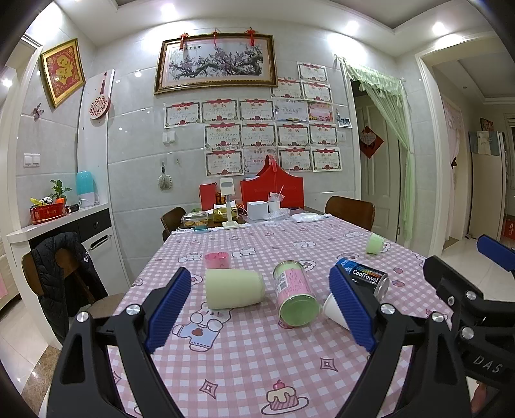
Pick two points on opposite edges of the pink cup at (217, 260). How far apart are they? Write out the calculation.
Actual size ≈ 5.8 cm
Opposite edges: (204, 260), (229, 260)
Size in pixels = 229 - 204 = 25 px
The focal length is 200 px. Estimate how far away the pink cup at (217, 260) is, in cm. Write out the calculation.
Depth = focal length · actual size / size in pixels = 200 · 5.8 / 25 = 46.4 cm
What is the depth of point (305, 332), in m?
0.276
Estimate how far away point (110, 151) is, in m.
1.194
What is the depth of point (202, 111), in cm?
129.3
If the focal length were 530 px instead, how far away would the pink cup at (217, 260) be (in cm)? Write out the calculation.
Depth = focal length · actual size / size in pixels = 530 · 5.8 / 25 = 123.0 cm
